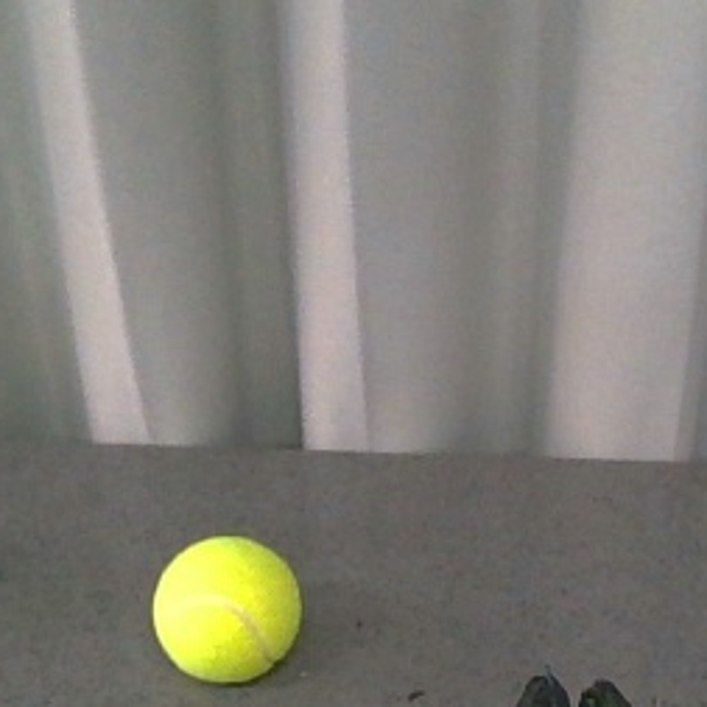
- Width across the tennis ball located at <227, 593>, please. Use mm. Roughly is fine. Tell me briefly.
- I'd estimate 65 millimetres.
- Give me the range from the camera to the tennis ball located at <227, 593>. Use mm. Roughly is fine. Tell me briefly.
- Maybe 496 millimetres.
